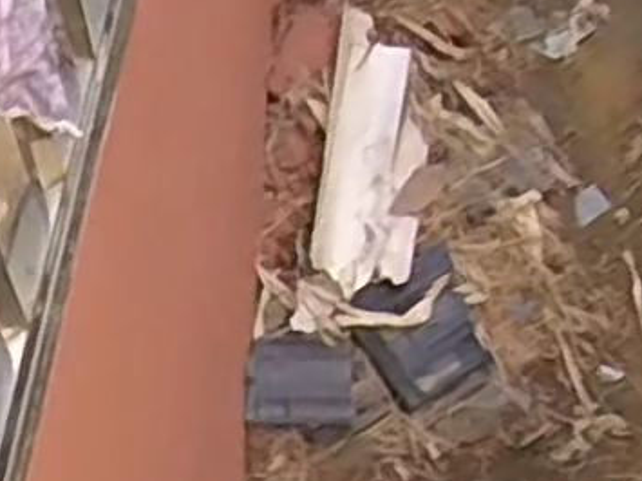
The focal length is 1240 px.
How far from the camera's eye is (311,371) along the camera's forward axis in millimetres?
1884

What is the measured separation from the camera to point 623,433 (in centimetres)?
185.7

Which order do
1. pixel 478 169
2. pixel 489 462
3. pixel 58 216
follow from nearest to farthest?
pixel 58 216, pixel 489 462, pixel 478 169

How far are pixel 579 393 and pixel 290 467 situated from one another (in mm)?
465

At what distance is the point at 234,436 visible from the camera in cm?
180.8

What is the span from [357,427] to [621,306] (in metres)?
0.51

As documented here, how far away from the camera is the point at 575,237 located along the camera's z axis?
2.21 metres

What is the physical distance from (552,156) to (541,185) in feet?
0.32

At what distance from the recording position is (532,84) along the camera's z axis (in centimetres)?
236.2

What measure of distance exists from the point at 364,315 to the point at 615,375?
1.356ft

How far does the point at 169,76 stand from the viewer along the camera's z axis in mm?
1812

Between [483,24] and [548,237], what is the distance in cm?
64.7

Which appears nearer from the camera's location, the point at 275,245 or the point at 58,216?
the point at 58,216

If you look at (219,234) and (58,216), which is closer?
(58,216)

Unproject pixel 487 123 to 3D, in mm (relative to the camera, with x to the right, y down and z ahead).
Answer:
(307, -215, 2267)

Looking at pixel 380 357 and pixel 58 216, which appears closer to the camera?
pixel 58 216

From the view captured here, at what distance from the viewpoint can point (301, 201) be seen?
2047mm

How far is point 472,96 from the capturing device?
2299 mm

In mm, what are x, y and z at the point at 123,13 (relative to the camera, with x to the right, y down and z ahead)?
(-169, -195, 1071)

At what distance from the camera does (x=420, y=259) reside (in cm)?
195.6

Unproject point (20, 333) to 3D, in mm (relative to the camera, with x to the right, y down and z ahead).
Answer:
(-191, 59, 794)

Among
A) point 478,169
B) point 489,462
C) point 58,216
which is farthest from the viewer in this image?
point 478,169

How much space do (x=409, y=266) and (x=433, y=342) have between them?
12.3 cm
